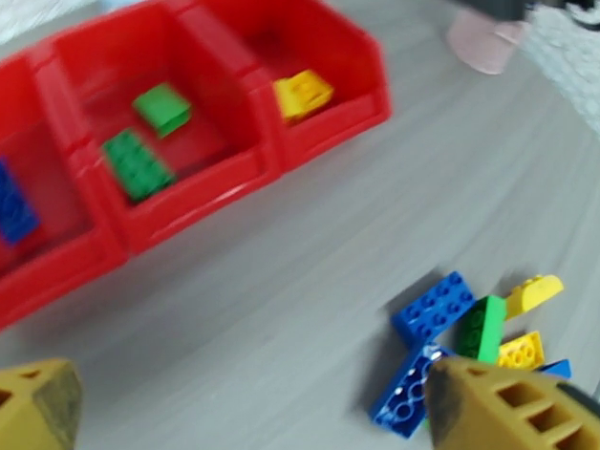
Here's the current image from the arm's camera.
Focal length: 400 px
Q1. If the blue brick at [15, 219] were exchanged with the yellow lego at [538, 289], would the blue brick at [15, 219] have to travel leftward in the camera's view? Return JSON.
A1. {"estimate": "no"}

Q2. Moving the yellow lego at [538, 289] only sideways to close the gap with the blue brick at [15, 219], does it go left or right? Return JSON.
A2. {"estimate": "left"}

